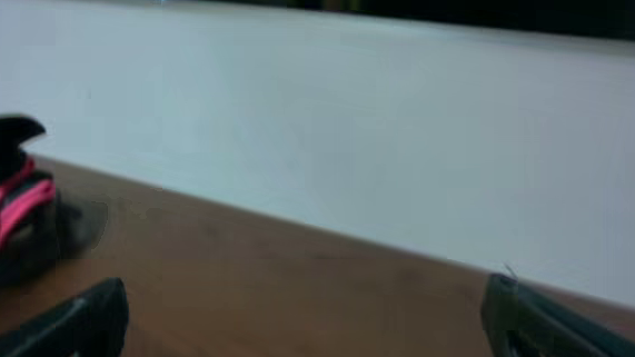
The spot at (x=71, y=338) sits 2.8 in from the camera.
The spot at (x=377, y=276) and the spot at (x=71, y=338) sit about 20.3 in from each other.
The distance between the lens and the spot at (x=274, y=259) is 21.9 in.
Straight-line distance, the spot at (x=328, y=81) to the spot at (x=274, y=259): 11.7 in.
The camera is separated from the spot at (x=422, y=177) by 23.5 in.
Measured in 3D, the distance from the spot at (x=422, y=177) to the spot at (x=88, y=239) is 20.8 in.
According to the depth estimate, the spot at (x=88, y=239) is 20.7 in from the camera.
